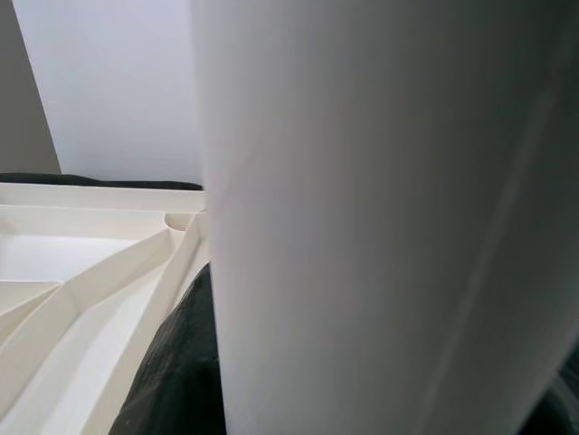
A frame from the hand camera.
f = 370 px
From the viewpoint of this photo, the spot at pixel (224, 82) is 0.068 meters away.
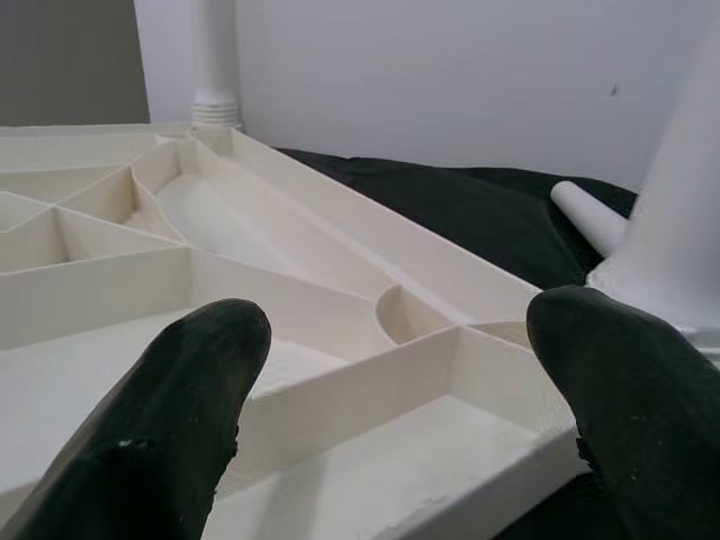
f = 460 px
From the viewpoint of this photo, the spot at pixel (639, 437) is 0.066 meters away.
